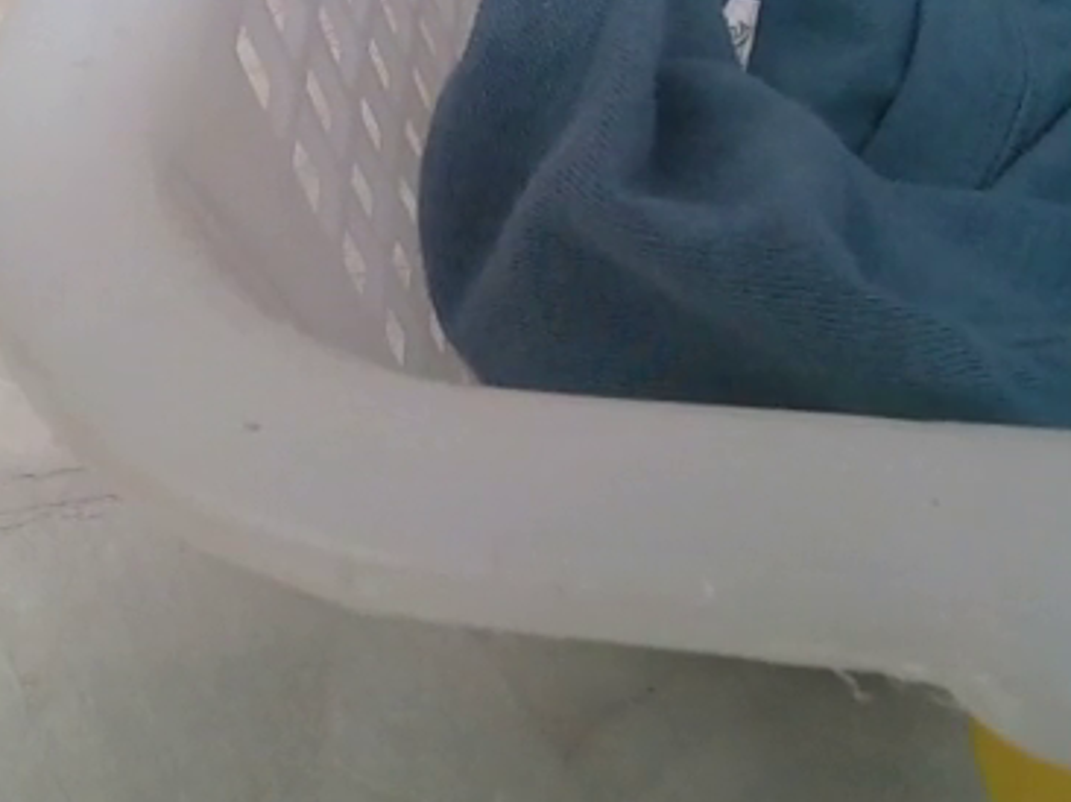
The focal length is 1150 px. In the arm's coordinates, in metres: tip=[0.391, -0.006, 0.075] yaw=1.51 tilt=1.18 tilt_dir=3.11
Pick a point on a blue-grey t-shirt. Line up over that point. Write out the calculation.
Blue-grey t-shirt: at (917, 45)
Spot straight below the gripper: (394, 686)
Gap right in the picture ≈ 0.083 m
Gap up in the picture ≈ 0.111 m
Picture right, in the arm's axes = (cos(yaw), sin(yaw)) = (cos(1.51), sin(1.51)) = (0.061, 0.998)
Picture up, in the arm's axes = (-sin(yaw), cos(yaw)) = (-0.998, 0.061)
Move = gap right * picture right + gap up * picture up = 0.083 * (0.061, 0.998) + 0.111 * (-0.998, 0.061) = (-0.106, 0.090) m
Goal = tip + move = (0.391, -0.006) + (-0.106, 0.090) = (0.285, 0.084) m
Distance to move = sqrt((-0.106)^2 + 0.090^2) = 0.139 m
Already lined up (within 0.02 m)? 0.139 >= 0.02, so no
